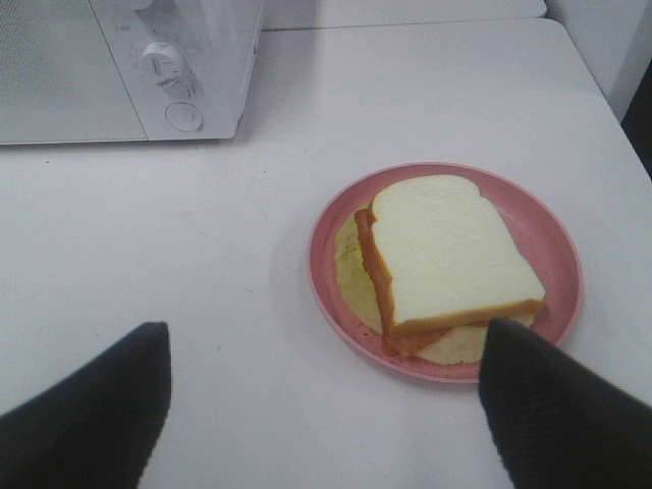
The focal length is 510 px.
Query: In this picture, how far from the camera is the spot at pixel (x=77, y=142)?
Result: 0.540 m
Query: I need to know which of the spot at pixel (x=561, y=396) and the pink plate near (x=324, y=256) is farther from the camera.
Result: the pink plate near (x=324, y=256)
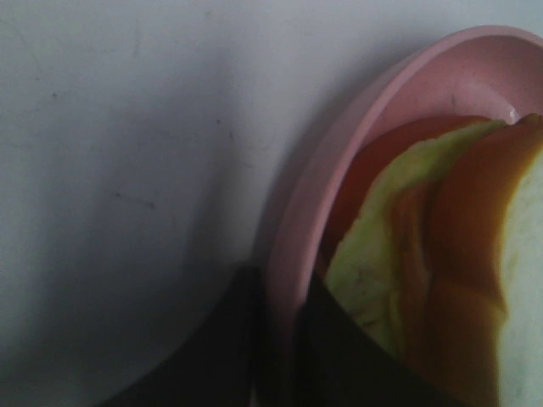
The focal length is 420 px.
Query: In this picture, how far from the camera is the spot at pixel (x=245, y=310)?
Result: 0.090 m
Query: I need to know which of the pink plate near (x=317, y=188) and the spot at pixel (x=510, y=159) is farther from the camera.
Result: the spot at pixel (x=510, y=159)
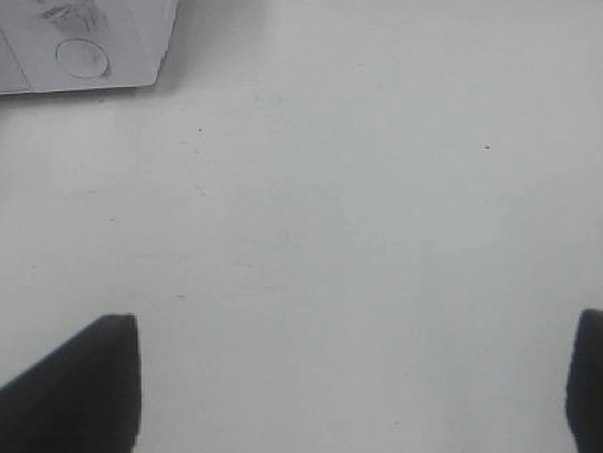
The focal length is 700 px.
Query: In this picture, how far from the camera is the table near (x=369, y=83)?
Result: 0.537 m
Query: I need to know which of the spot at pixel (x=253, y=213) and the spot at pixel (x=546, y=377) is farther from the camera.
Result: the spot at pixel (x=253, y=213)
